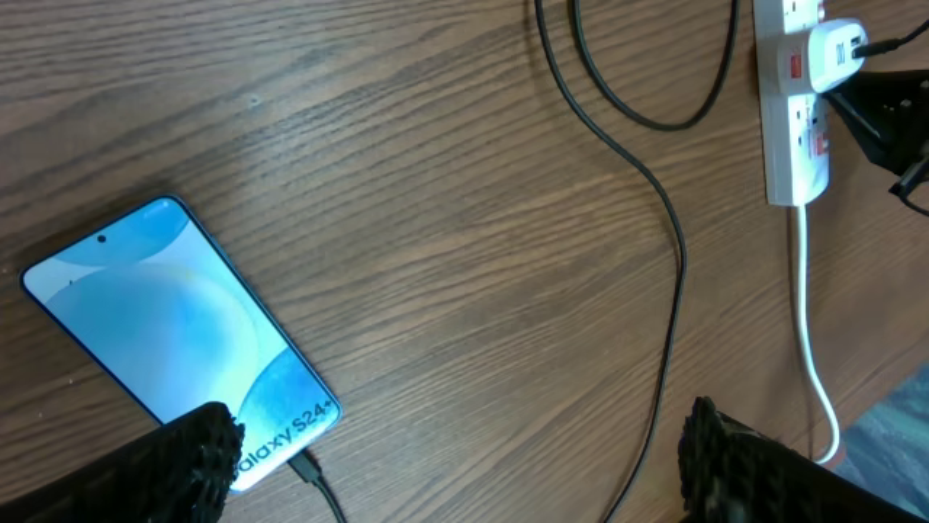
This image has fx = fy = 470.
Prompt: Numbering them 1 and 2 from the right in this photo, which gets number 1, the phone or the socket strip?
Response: the socket strip

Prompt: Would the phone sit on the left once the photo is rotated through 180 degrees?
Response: no

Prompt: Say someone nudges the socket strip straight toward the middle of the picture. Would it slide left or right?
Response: left

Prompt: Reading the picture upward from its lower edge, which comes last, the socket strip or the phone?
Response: the socket strip

